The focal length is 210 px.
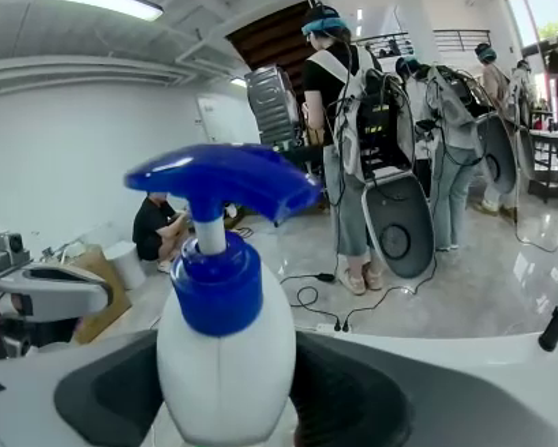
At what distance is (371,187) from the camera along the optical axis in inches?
34.58

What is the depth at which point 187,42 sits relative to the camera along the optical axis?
7.460 feet

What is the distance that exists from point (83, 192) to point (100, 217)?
0.360m

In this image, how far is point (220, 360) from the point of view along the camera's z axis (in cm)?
5.9

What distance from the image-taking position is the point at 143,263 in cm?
227.3

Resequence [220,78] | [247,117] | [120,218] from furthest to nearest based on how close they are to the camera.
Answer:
[247,117] > [220,78] > [120,218]

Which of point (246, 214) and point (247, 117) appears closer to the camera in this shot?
point (246, 214)

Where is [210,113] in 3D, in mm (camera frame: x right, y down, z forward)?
(-1456, -2536, 4230)

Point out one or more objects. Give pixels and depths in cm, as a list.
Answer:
- white spray bottle [225, 348]: 6.0 cm

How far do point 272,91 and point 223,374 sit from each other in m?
3.178

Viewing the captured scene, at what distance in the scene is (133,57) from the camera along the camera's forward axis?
79.17 inches

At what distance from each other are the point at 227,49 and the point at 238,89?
110.53 inches

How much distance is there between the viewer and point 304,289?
1.475 meters

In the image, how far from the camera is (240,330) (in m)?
0.062

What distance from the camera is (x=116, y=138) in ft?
6.998

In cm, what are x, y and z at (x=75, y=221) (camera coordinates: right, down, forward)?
(-221.4, -4.6, 159.9)

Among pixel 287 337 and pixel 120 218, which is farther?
pixel 120 218

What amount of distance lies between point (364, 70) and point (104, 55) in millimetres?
2981
